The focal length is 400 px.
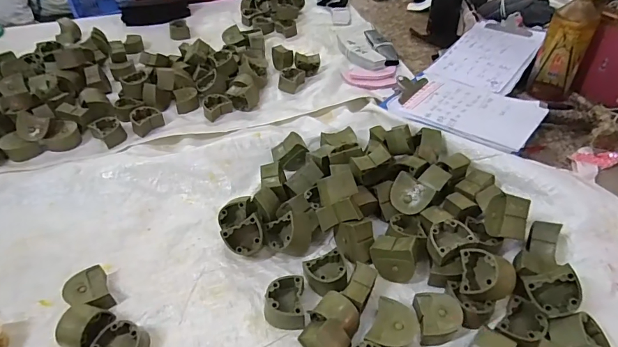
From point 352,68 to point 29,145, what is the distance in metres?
0.556

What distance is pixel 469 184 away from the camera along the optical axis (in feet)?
1.678

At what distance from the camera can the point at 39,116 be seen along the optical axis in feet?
2.018

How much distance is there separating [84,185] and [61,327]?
21.9 cm

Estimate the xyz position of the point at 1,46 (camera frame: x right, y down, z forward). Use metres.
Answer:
(-0.658, -0.273, 0.857)

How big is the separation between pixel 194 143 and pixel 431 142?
13.90 inches

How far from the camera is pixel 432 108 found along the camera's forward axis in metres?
0.640

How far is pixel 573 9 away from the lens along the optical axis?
61.6 centimetres

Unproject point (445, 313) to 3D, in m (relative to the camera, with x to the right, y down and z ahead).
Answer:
(0.136, 0.140, 0.399)

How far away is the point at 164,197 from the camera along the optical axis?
54.2 cm

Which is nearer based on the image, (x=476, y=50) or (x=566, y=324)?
(x=566, y=324)

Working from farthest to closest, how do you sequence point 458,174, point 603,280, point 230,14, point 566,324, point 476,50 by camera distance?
1. point 230,14
2. point 476,50
3. point 458,174
4. point 603,280
5. point 566,324

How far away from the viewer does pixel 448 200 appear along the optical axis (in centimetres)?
48.0

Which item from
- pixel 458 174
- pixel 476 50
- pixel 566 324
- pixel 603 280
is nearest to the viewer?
pixel 566 324

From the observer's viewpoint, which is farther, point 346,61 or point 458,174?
point 346,61

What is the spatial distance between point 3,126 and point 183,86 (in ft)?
0.930

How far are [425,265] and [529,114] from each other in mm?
315

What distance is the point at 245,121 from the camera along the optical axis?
653 millimetres

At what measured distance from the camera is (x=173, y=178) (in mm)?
557

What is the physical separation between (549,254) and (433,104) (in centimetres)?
29.9

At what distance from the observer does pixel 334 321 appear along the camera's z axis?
0.379 meters

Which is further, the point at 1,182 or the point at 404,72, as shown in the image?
the point at 404,72

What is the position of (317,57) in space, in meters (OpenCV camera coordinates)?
(0.017, -0.220, 0.759)
